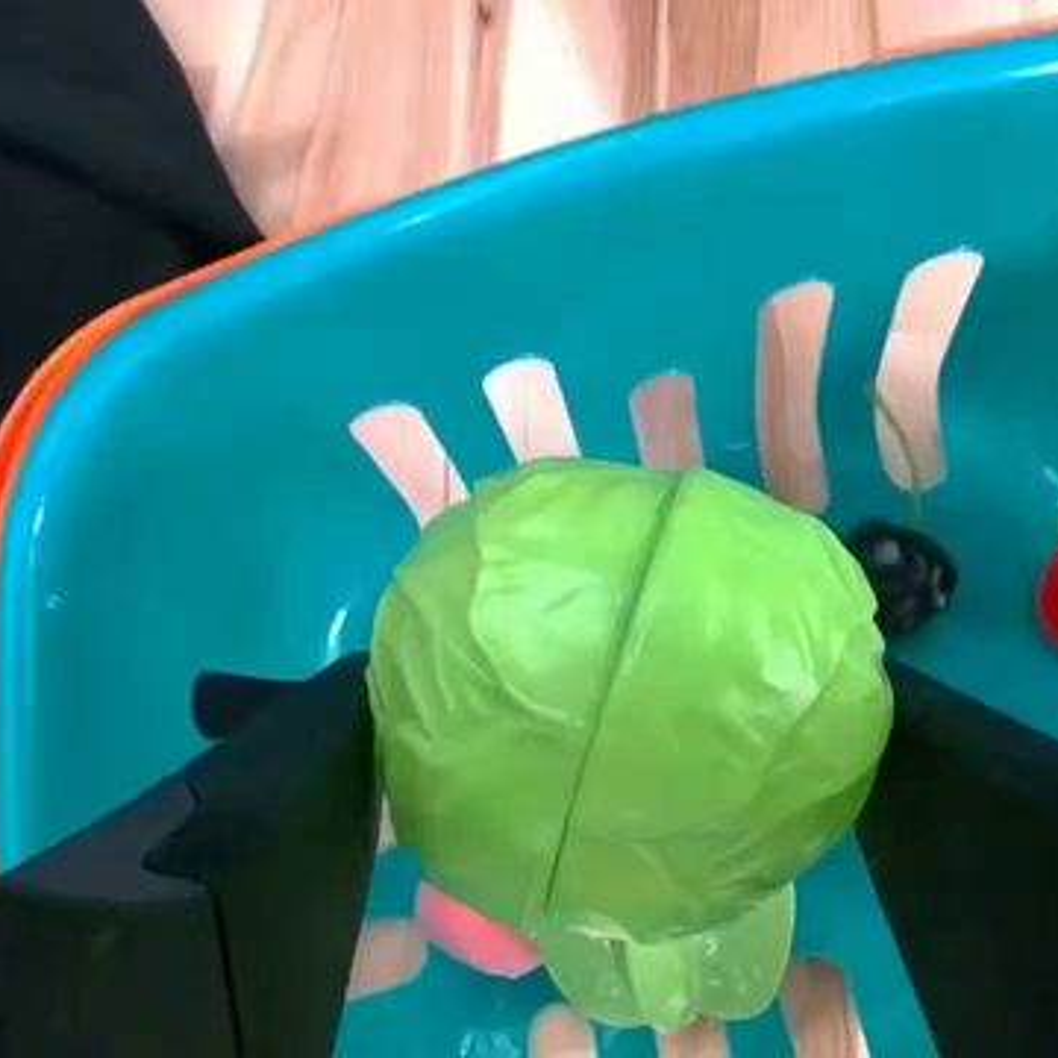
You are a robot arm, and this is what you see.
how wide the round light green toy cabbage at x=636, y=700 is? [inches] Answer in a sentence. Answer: The round light green toy cabbage at x=636, y=700 is approximately 1.9 in in width.
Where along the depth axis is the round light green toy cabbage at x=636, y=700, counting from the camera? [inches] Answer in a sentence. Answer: From where the picture was taken, the round light green toy cabbage at x=636, y=700 is about 3.1 in away.
